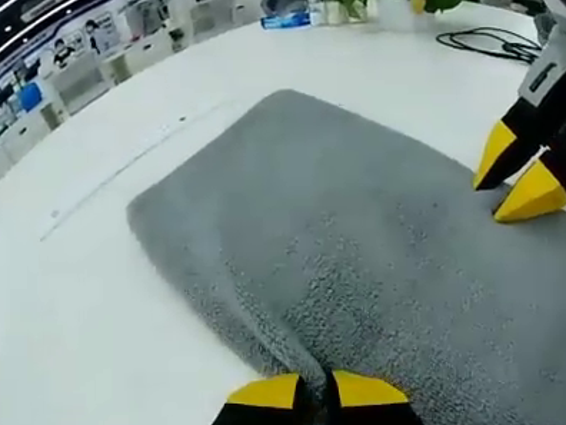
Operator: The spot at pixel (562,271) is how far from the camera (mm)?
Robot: Around 104 mm.
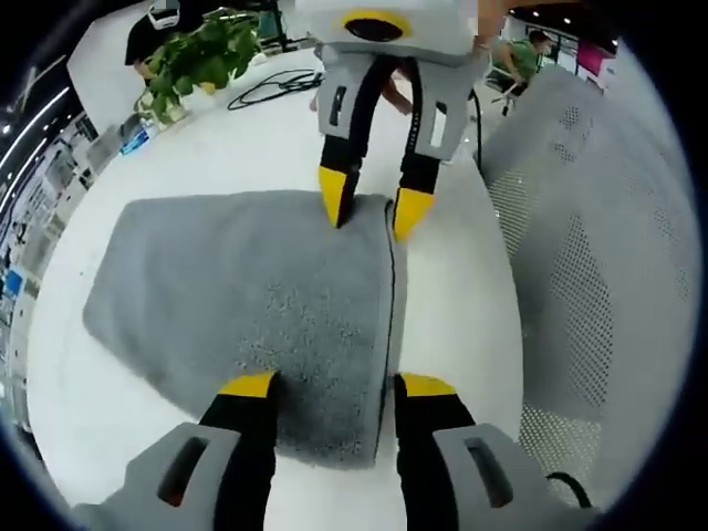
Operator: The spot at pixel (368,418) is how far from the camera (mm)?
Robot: Around 112 mm.
